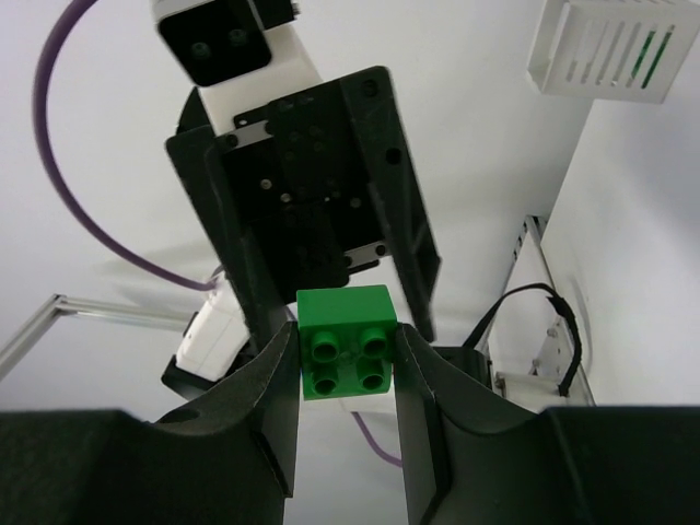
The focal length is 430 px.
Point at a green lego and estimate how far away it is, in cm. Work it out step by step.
Position in the image: (346, 323)
Edges: (345, 287), (351, 395)
Apparent span = sqrt((351 - 345)^2 + (395 - 287)^2) = 108 px
Physical span ≈ 3.7 cm
Distance from the camera = focal length * physical span / apparent span = 430 * 3.7 / 108 = 14.7 cm
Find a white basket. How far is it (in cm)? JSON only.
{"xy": [618, 49], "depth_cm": 35.3}
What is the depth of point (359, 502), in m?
1.550
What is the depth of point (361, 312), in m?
0.141
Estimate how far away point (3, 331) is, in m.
1.191
